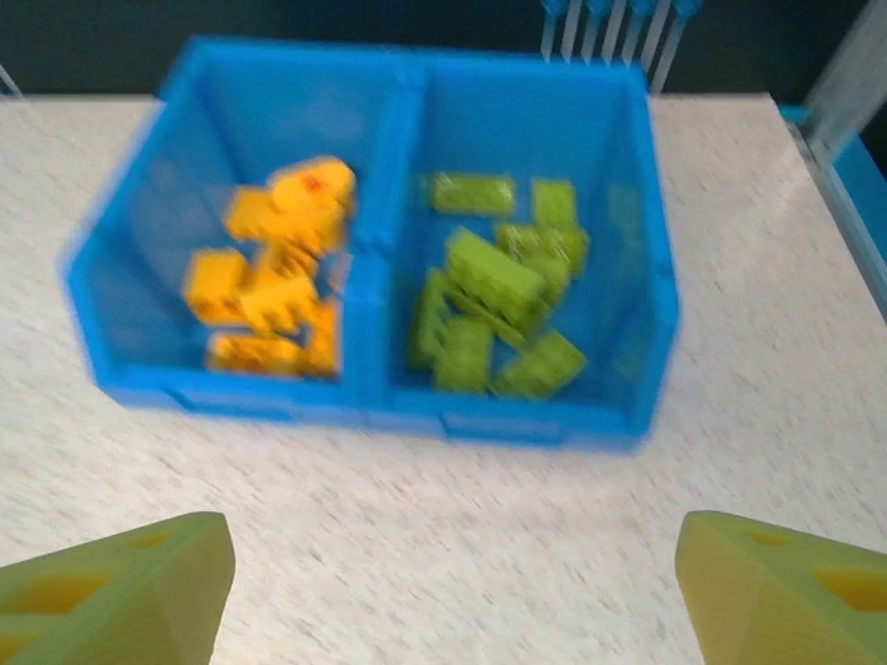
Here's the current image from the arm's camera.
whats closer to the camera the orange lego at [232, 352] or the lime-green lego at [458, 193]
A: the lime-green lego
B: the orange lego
B
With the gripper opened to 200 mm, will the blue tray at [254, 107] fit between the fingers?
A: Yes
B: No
B
